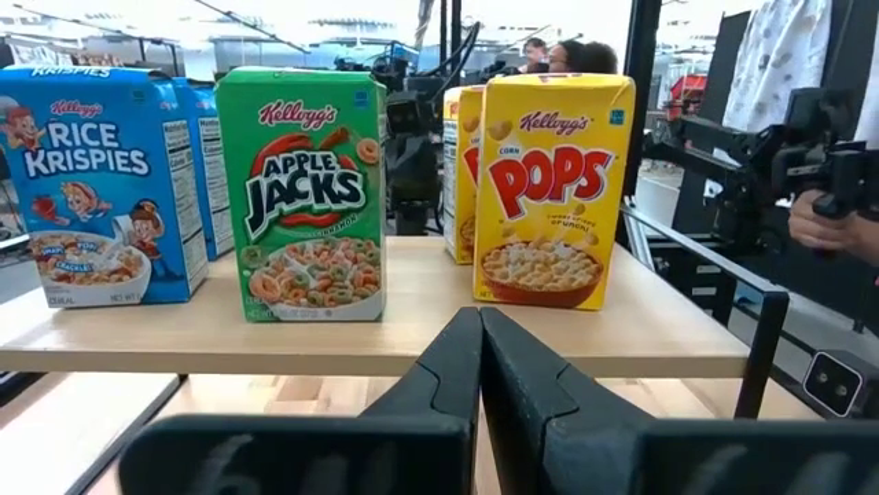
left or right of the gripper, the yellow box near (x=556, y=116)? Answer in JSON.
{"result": "right"}
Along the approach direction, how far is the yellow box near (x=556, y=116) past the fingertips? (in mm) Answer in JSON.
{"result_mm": 138}
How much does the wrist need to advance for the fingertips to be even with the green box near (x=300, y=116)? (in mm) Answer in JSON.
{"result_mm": 121}
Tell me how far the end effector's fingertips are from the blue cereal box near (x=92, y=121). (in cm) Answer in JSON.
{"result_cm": 22.9}
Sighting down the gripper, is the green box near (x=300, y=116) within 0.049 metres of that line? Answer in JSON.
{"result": false}
